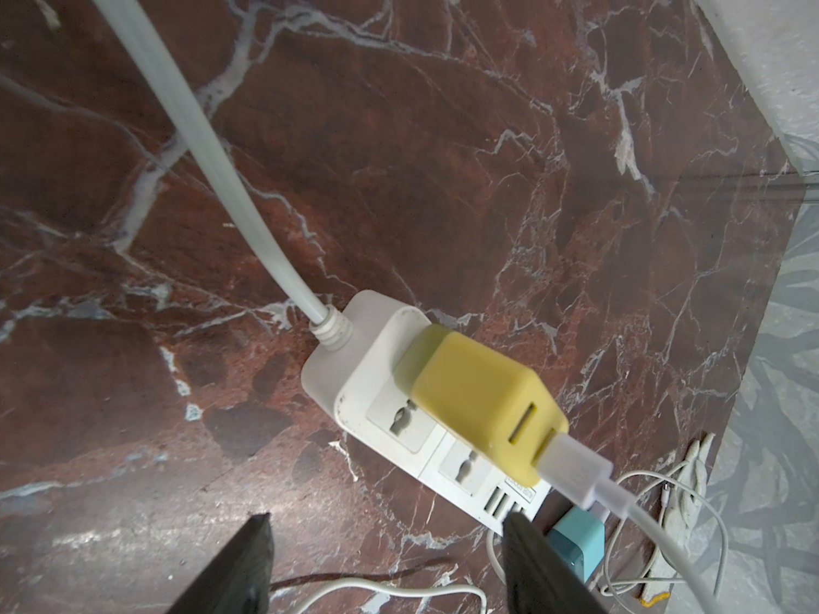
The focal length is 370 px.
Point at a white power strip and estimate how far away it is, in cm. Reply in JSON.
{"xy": [347, 377], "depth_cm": 12.5}
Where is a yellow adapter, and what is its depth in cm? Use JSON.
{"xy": [484, 395], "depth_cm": 10.3}
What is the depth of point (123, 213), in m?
0.107
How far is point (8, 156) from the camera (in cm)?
9.3
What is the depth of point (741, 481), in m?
0.556
